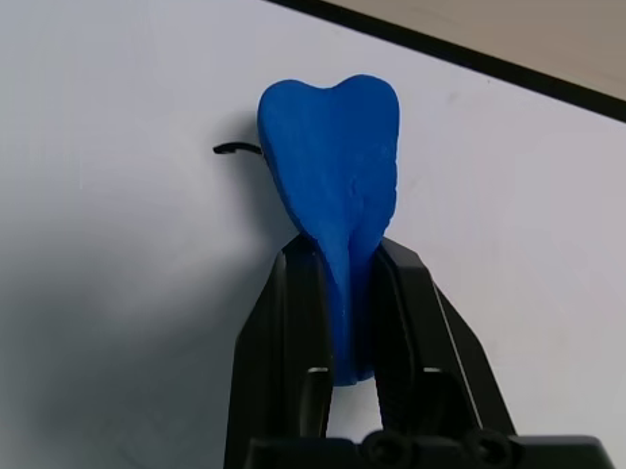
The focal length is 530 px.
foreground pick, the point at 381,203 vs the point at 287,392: the point at 287,392
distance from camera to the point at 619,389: 0.157 m
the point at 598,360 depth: 0.159 m
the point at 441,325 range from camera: 0.095 m
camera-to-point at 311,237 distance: 0.120 m
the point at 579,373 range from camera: 0.159 m
